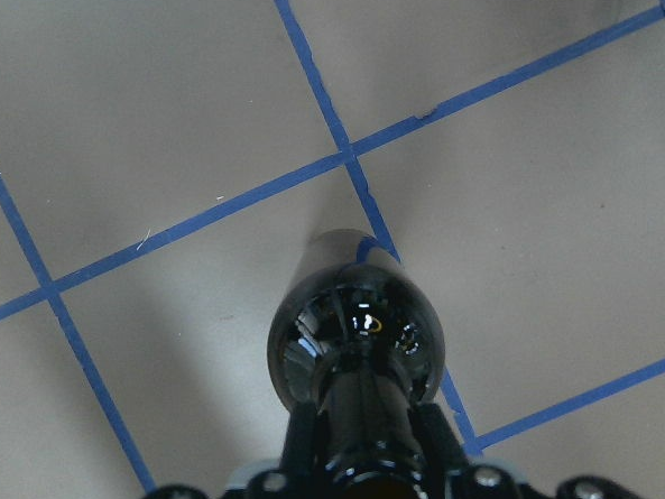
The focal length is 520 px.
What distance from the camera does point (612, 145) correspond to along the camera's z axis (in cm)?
36.5

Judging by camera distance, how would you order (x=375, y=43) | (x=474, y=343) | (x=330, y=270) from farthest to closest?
(x=474, y=343) → (x=375, y=43) → (x=330, y=270)

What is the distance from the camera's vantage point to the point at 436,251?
0.376 metres

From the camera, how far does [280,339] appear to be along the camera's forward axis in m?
0.206

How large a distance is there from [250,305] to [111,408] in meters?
0.134

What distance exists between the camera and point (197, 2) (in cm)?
35.4

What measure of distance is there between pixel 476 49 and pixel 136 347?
326 millimetres

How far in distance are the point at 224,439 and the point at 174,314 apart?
0.338ft

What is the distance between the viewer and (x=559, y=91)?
0.360 m

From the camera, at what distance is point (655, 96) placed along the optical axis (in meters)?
0.360

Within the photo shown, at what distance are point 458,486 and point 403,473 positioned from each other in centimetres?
1.2

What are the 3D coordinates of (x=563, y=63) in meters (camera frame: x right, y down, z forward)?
(0.161, -0.129, 0.358)

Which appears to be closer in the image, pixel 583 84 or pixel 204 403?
pixel 583 84

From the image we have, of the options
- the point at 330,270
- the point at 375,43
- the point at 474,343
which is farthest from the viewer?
the point at 474,343

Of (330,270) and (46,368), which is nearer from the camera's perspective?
(330,270)

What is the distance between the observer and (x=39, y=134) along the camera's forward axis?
0.367 meters

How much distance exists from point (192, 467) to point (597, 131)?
38.8cm

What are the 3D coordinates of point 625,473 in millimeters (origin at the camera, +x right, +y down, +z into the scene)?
(223, 171, 397)

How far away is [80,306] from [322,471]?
32.3 cm

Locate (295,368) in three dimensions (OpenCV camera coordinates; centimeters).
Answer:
(-1.4, 4.5, 19.9)

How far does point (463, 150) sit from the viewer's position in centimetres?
36.6

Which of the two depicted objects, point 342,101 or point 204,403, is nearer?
point 342,101

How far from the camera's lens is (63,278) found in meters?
0.381
